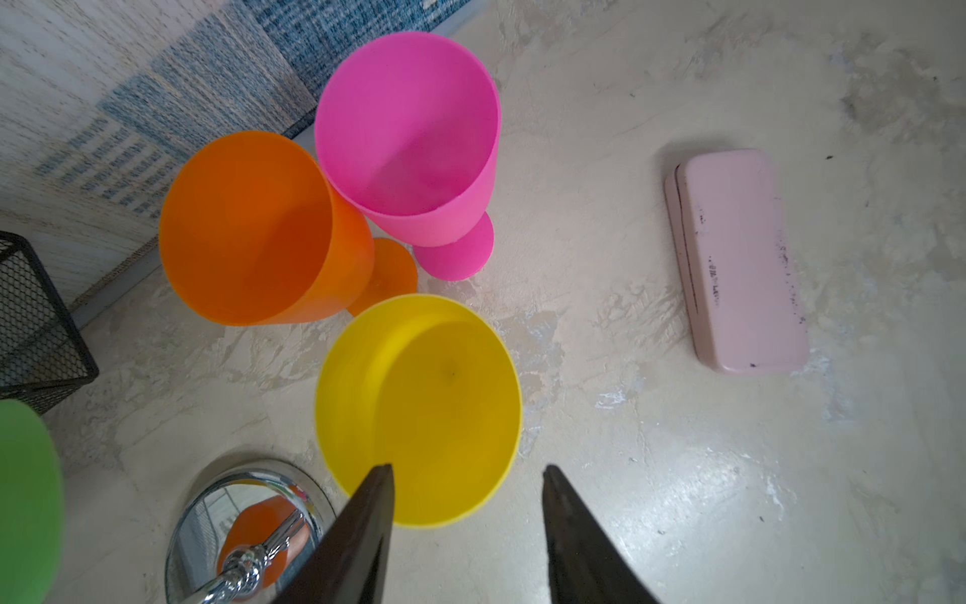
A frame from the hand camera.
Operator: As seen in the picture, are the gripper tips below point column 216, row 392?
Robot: yes
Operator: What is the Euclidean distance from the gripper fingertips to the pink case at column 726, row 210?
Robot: about 289 millimetres
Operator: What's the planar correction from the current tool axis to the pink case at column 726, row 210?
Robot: right: 205 millimetres, up: 23 millimetres
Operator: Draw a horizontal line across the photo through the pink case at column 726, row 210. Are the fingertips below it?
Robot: yes
